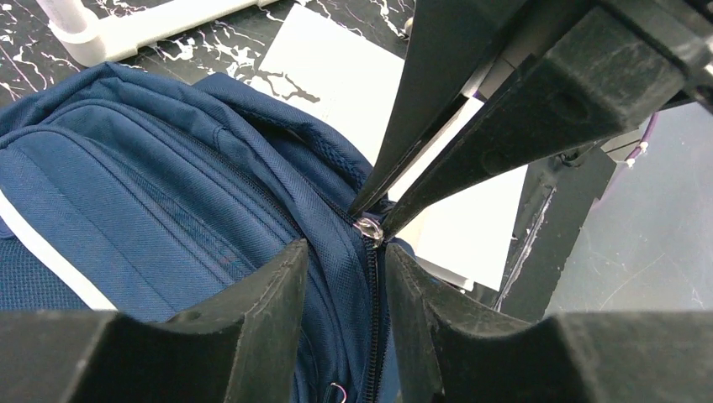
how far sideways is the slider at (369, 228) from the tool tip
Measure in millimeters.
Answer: 11 mm right.
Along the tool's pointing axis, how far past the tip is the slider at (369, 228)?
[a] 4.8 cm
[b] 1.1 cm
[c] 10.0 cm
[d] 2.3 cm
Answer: [b] 1.1 cm
